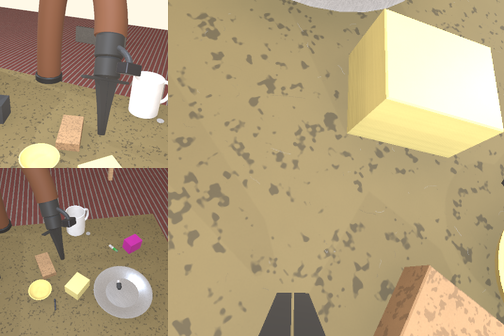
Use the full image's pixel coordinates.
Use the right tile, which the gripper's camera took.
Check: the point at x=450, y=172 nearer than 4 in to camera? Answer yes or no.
no
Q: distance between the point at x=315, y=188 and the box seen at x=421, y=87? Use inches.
It comes to 2.9 in.
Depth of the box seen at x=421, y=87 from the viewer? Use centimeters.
The camera is 16.9 cm from the box seen at x=421, y=87.
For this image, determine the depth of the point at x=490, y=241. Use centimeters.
I'd estimate 21.3 cm.
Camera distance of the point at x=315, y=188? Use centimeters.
Roughly 17.3 cm from the viewpoint.
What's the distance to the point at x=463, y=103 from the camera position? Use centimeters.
About 17.9 cm from the camera.
